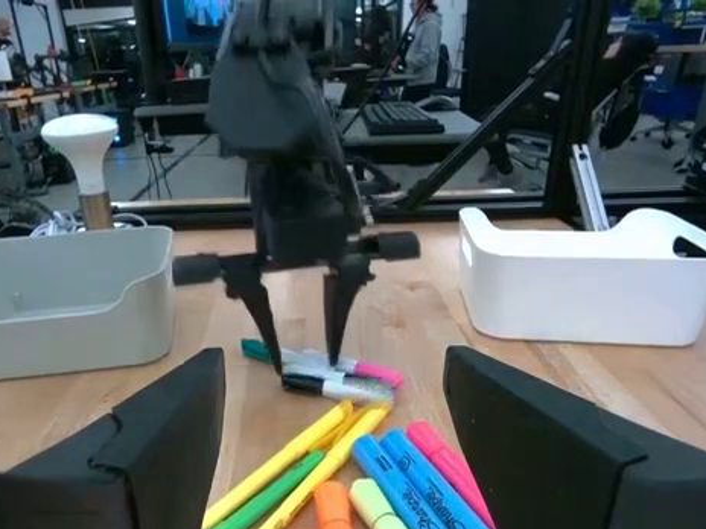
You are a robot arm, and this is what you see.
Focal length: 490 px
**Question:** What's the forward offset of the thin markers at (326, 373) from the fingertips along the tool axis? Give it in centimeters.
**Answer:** 23.3

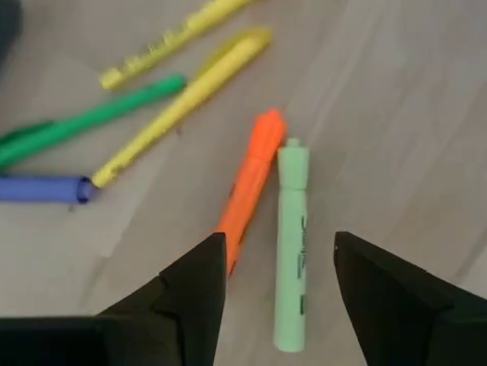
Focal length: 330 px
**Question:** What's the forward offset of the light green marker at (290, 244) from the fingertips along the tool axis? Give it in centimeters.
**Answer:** 7.2

